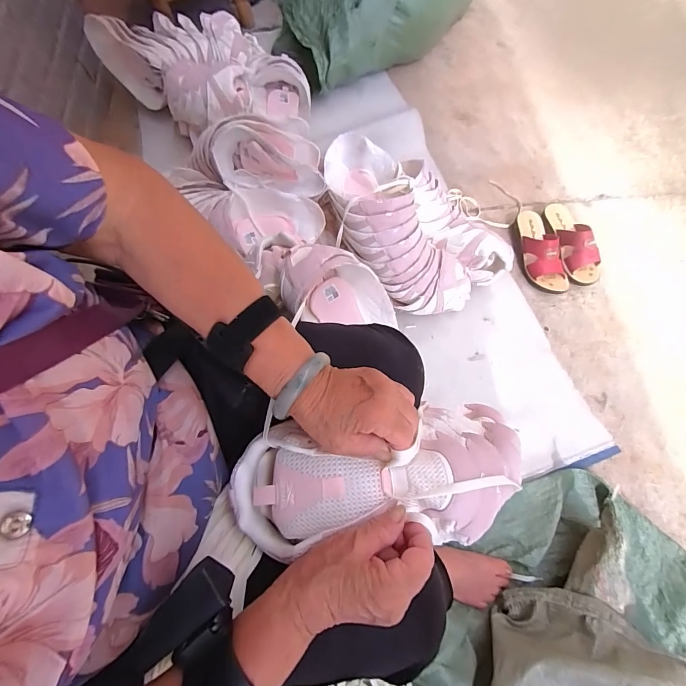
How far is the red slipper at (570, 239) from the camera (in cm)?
91.4
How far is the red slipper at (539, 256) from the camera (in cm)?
89.8
